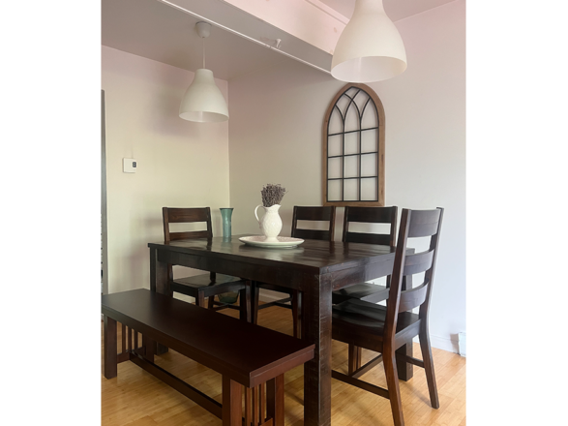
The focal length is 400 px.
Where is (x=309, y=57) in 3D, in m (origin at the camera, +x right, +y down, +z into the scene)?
(0.18, -1.10, 2.83)

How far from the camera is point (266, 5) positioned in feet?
7.46

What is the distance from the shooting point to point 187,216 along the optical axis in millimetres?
2935

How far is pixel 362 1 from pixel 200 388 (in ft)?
6.84

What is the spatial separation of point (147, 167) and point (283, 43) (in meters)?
1.66

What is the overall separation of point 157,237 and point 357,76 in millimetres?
2315

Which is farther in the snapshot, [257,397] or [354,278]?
[354,278]

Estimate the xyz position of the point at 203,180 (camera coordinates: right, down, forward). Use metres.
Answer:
(-0.80, -0.32, 3.95)

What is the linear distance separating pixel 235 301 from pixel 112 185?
4.55 feet

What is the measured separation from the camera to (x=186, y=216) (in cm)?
293

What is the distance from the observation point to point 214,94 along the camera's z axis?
275 cm

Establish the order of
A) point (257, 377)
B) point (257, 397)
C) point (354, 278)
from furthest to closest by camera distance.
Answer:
point (354, 278)
point (257, 397)
point (257, 377)

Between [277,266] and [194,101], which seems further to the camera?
[194,101]

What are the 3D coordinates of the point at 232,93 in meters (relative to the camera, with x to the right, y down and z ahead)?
(-0.53, -1.24, 4.14)

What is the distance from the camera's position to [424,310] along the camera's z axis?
184 centimetres

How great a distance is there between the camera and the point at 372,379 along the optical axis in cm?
215

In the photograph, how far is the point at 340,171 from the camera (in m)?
3.17

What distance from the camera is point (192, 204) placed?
3854 mm

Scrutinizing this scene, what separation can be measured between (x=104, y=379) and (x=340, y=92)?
8.31 ft

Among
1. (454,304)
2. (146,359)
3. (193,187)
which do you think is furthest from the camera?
(193,187)

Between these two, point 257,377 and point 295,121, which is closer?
point 257,377

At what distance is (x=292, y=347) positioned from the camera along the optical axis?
146 centimetres

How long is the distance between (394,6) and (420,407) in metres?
2.37
